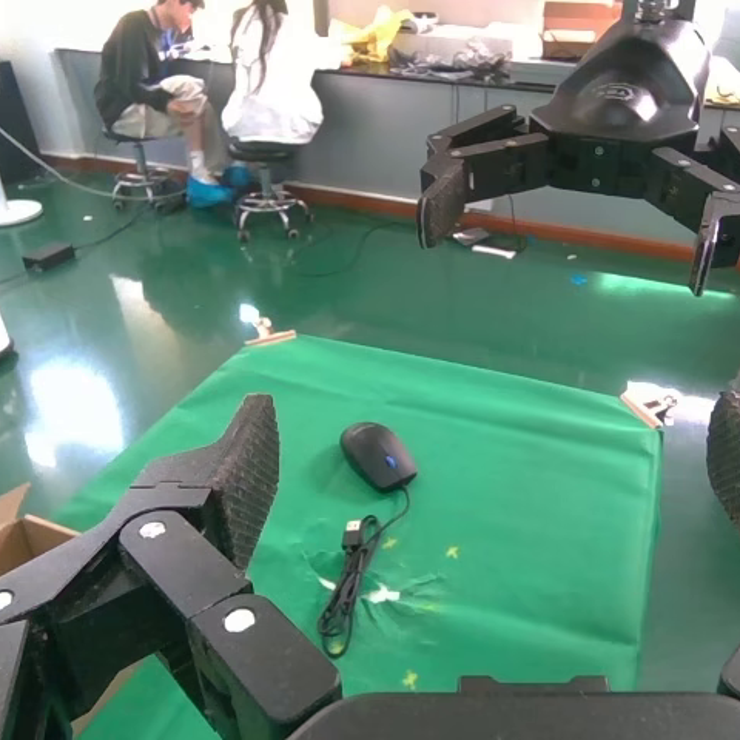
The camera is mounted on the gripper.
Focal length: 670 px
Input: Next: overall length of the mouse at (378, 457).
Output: 8.7 cm.
